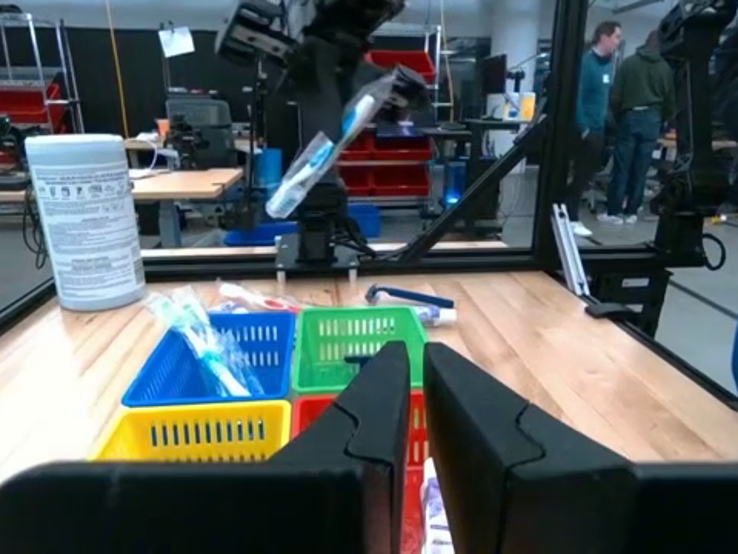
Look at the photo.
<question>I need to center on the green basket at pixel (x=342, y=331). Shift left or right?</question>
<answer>left</answer>
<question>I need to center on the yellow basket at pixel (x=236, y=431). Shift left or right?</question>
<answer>left</answer>
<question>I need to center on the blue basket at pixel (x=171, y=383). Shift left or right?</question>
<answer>left</answer>
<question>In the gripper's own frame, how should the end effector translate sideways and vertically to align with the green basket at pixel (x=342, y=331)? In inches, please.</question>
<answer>left 1.6 inches; down 6.3 inches</answer>
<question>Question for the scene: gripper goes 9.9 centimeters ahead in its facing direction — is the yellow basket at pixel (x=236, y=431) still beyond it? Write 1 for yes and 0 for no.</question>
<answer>1</answer>
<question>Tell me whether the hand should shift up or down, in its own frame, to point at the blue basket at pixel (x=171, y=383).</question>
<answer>down</answer>
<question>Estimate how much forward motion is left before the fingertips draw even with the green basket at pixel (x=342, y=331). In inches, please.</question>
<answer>13.9 inches</answer>
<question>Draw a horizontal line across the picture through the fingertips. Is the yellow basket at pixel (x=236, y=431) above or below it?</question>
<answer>below</answer>
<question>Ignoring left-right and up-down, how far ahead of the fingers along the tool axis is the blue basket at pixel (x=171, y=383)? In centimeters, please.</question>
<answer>24.9 centimeters</answer>
